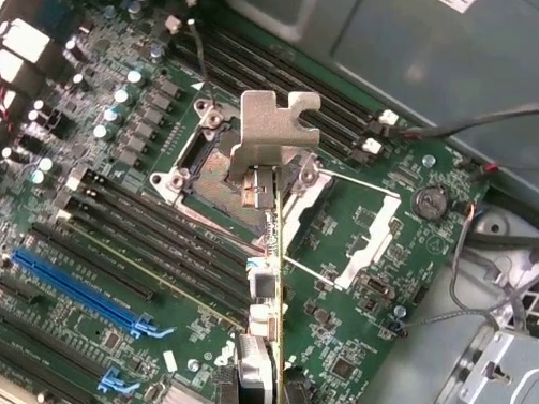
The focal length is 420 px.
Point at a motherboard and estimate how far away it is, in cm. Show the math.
Location: (92, 302)
Edges: (5, 159), (369, 380)
Span in pixels = sqrt((369 - 5)^2 + (380 - 159)^2) = 426 px
Real span ≈ 28.1 cm
Distance = focal length * real span / span in pixels = 420 * 28.1 / 426 = 27.7 cm
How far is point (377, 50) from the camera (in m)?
0.232
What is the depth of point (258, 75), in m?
0.272
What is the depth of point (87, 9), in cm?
27.3
